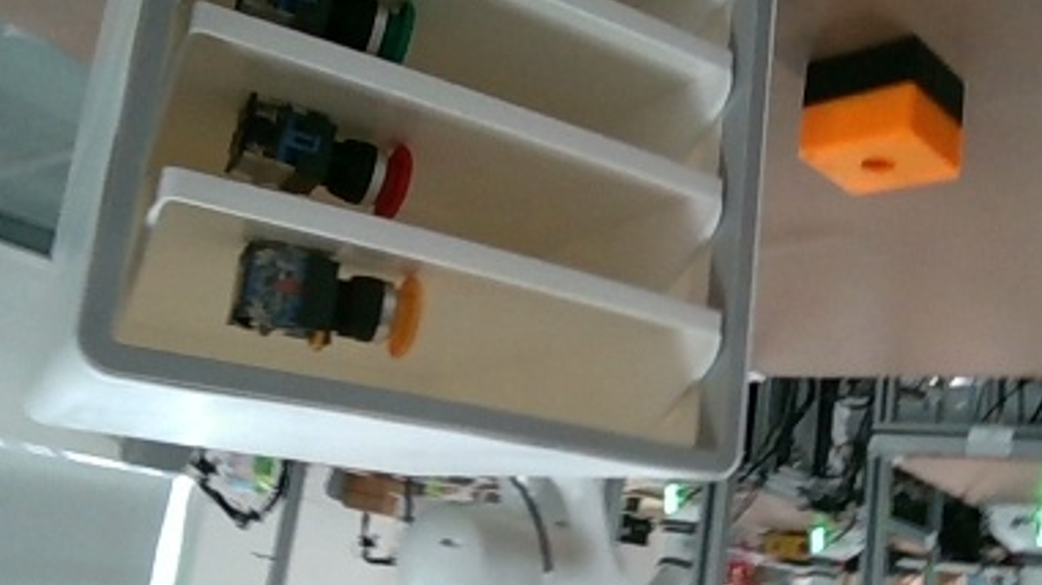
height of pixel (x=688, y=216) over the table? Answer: 0.163 m
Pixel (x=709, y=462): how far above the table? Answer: 0.283 m
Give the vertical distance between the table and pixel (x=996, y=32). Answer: 0.000 m
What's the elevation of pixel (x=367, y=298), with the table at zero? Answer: 0.237 m
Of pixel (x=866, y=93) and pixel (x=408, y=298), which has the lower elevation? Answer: Pixel (x=866, y=93)
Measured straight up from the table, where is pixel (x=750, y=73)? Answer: 0.090 m
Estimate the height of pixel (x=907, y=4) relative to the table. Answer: 0.000 m
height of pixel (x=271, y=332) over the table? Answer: 0.259 m
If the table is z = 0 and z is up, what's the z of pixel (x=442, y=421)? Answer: 0.291 m
